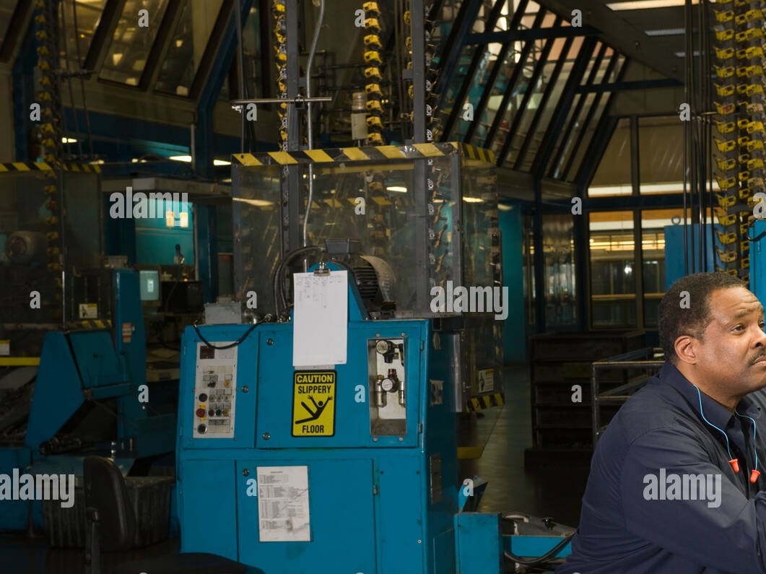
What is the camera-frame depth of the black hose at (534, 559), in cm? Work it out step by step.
Edges: (503, 552), (570, 544)
Actual size parallel to the image plane ≈ 31.4 cm
Apparent size = sqrt((570 - 503)^2 + (552 - 544)^2) = 67 px
Focal length ≈ 1030 px
Depth = focal length * actual size / apparent size = 1030 * 31.4 / 67 = 482.7 cm
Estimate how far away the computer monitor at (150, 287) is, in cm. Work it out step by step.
Edges: (149, 269), (150, 301)
Actual size parallel to the image plane ≈ 36.5 cm
Apparent size = sqrt((150 - 149)^2 + (301 - 269)^2) = 32 px
Depth = focal length * actual size / apparent size = 1030 * 36.5 / 32 = 1174.8 cm
